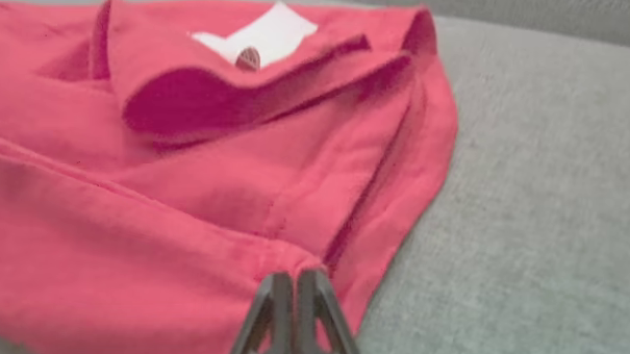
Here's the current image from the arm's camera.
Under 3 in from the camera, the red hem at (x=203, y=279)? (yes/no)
no
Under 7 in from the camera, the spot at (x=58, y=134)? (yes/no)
yes
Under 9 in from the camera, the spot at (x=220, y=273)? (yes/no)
yes
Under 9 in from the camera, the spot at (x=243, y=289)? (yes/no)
yes
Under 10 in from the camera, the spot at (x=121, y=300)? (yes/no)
yes
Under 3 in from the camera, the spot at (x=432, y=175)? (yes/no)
no
